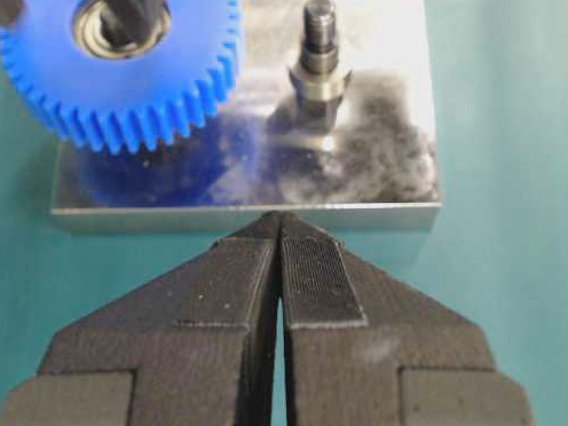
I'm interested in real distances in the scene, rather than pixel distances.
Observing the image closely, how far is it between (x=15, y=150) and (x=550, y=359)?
234 mm

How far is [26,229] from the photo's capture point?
0.301 metres

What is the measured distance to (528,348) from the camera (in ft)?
0.886

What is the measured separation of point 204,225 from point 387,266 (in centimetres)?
7.4

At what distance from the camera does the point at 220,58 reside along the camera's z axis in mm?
233

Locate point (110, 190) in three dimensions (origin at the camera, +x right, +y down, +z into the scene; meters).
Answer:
(-0.066, -0.009, 0.280)

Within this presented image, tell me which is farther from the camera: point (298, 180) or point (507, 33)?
point (507, 33)

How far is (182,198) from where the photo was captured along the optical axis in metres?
0.277

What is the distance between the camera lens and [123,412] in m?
0.073

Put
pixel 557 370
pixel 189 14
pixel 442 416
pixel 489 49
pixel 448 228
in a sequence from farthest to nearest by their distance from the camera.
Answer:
pixel 489 49, pixel 448 228, pixel 557 370, pixel 189 14, pixel 442 416

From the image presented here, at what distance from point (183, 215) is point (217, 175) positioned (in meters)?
0.020

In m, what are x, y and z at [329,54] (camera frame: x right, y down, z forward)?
(0.016, -0.056, 0.255)

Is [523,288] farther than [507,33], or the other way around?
[507,33]

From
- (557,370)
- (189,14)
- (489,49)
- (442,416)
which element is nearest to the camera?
(442,416)

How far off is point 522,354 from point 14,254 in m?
0.203

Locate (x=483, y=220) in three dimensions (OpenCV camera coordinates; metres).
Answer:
(0.080, 0.003, 0.290)

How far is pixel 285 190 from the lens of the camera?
275 mm

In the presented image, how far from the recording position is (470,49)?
0.321m

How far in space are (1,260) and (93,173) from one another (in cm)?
5.5

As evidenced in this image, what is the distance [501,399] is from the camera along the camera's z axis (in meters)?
0.074

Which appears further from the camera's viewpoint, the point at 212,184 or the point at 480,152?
the point at 480,152

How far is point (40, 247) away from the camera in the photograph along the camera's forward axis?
297 mm

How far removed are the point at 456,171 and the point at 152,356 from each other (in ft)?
0.777
